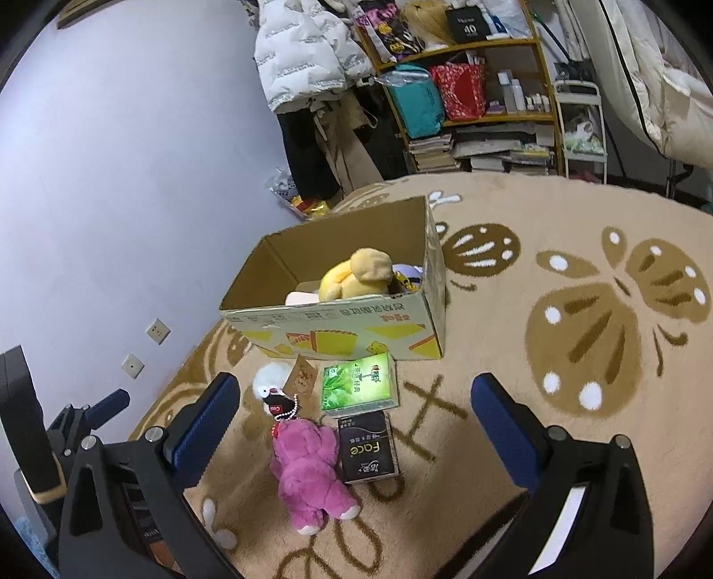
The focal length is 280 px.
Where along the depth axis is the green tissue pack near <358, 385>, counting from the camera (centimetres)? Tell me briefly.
About 25.9 centimeters.
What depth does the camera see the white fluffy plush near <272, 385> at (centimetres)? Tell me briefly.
I'd say 28.9 centimeters.
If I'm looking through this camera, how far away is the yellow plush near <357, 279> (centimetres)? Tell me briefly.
The yellow plush near <357, 279> sits about 22.9 centimeters away.
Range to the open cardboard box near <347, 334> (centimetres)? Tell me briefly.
Approximately 27.2 centimeters.
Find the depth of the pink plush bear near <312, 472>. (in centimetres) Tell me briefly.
Somewhere near 20.1 centimeters.
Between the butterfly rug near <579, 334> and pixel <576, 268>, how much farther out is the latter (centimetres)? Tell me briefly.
4.9 centimeters more distance.
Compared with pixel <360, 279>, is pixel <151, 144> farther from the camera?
Yes
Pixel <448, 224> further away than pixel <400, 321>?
Yes
